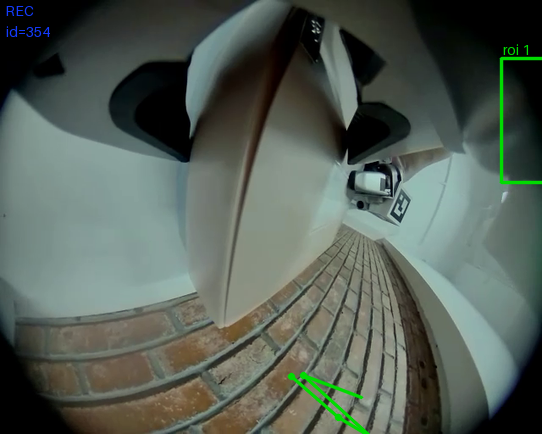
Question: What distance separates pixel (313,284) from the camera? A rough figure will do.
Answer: 15 inches.

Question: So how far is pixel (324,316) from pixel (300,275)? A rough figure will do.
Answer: 6 inches.

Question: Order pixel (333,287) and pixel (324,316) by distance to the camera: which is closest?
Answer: Pixel (324,316).

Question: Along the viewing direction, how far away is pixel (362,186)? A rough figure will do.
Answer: 5 inches.

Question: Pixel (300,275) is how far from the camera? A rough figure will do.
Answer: 16 inches.

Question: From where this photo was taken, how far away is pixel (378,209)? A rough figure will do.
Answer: 8 inches.

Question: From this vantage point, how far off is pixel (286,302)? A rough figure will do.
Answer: 11 inches.

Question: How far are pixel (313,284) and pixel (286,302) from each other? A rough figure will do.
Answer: 5 inches.

